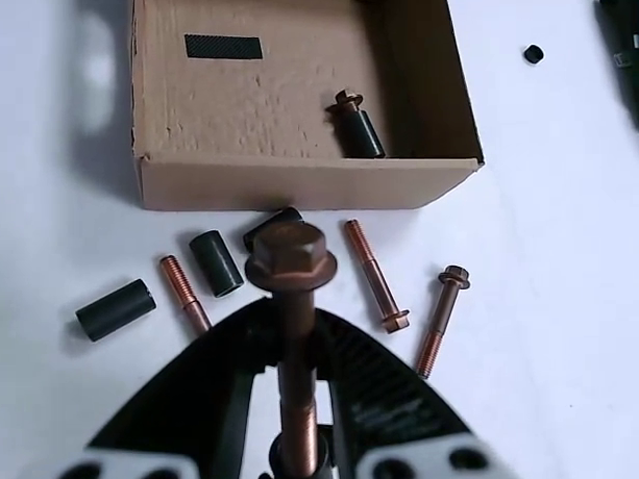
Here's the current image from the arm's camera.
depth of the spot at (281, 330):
12.0 cm
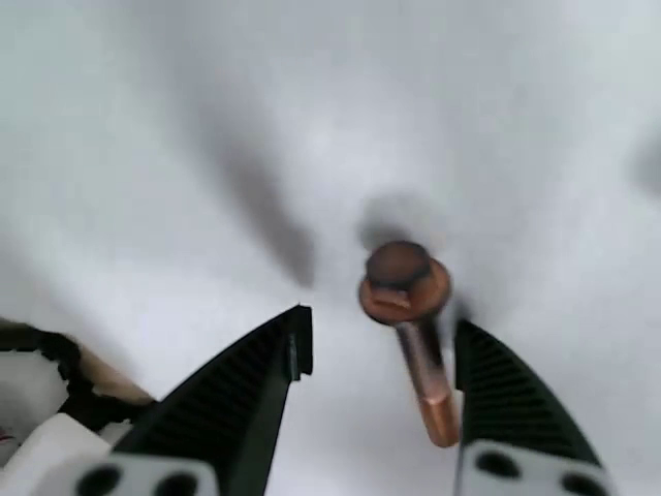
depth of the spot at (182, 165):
10.5 cm
